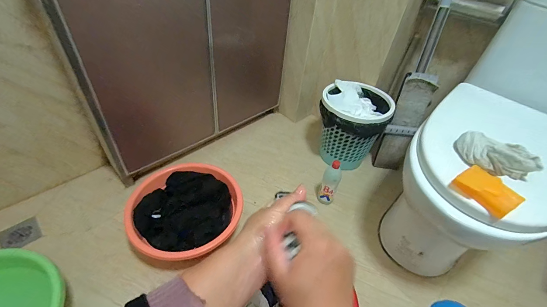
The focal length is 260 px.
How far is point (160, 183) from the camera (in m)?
0.822
